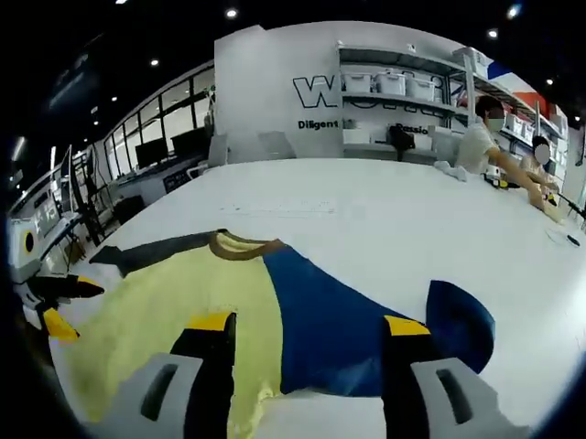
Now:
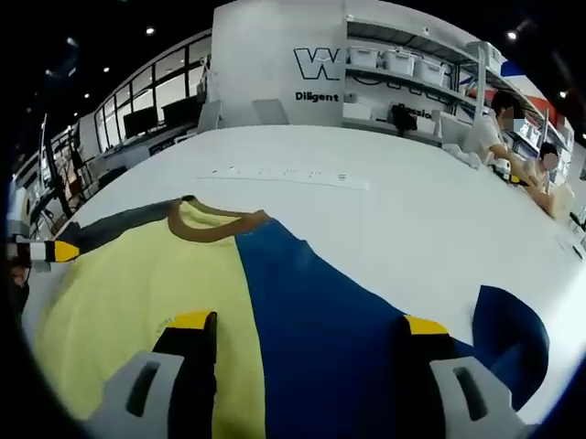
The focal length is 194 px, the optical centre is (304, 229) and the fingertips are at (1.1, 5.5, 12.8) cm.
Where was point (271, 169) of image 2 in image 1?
[284, 203]
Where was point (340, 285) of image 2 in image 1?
[338, 291]
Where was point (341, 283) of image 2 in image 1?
[339, 289]
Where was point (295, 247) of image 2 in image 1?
[304, 261]
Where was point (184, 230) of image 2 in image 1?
[224, 252]
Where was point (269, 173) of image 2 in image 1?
[284, 207]
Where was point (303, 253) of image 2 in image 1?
[309, 265]
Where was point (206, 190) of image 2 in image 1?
[233, 224]
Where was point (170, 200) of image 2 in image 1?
[206, 232]
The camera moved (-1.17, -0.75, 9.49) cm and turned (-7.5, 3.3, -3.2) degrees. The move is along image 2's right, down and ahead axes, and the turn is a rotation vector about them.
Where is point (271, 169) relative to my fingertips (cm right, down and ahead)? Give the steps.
Same point in image 1: (284, 203)
Lens distortion: small
With the camera's turn undone = (284, 203) rotated by (7.5, -3.3, 3.2) degrees = (274, 175)
Shift in y = 175 - 169 = 6 px, too small to triangulate
Depth ~ 32.0 cm
Right of the camera ~ -5.7 cm
Down from the camera ~ -10.4 cm
Offset = (right, down, depth) - fingertips = (-5.7, -10.4, 32.0) - (1.1, 5.5, 12.8) = (-6.8, -15.9, 19.2) cm
Between the fingers? no
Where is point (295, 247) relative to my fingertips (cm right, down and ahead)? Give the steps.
Same point in image 1: (304, 261)
Lens distortion: small
With the camera's turn undone = (304, 261) rotated by (7.5, -3.3, 3.2) degrees = (292, 235)
Shift in y = 235 - 247 = -12 px
Pixels from centre = 235 - 229 = 6 px
Depth = (focal length * move down - pixels from centre * move ahead) / shift = (194 * (-0.75) - 6 * 9.49) / (-12) = (-145.5 - 56.94) / (-12) = -202.44 / (-12) = 16.9 cm
Right of the camera = (x - centre x) * depth / focal length = (295 - 304) * 16.9 / 194 = -0.8 cm
Down from the camera = (y - centre y) * depth / focal length = (247 - 229) * 16.9 / 194 = 1.6 cm
Offset = (right, down, depth) - fingertips = (-0.8, 1.6, 16.9) - (1.1, 5.5, 12.8) = (-1.9, -3.9, 4.1) cm
Between the fingers? no
